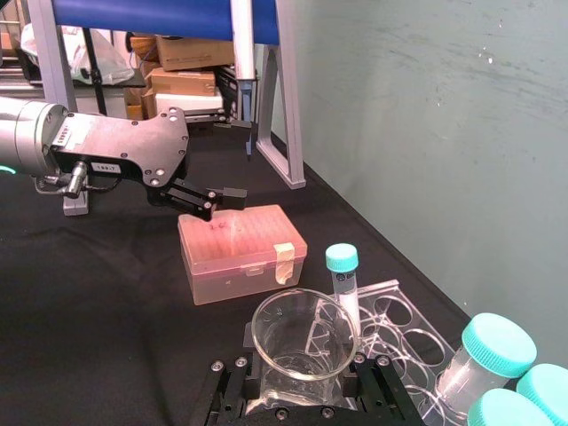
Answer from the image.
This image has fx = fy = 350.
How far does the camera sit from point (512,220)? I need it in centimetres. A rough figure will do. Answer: About 68 cm from the camera.
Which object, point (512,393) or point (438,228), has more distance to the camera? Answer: Probably point (438,228).
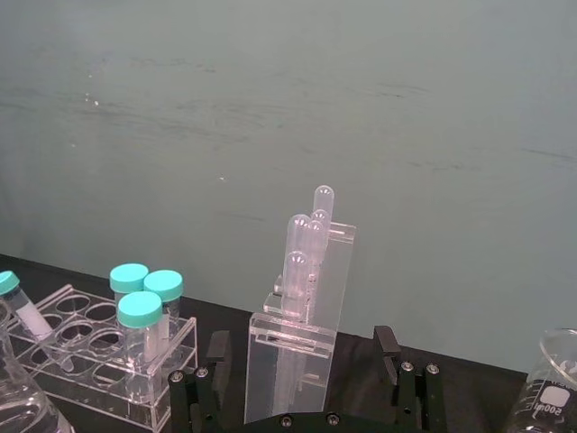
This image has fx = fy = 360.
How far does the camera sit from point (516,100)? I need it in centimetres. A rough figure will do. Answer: About 62 cm from the camera.
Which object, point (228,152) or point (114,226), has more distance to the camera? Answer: Probably point (114,226).
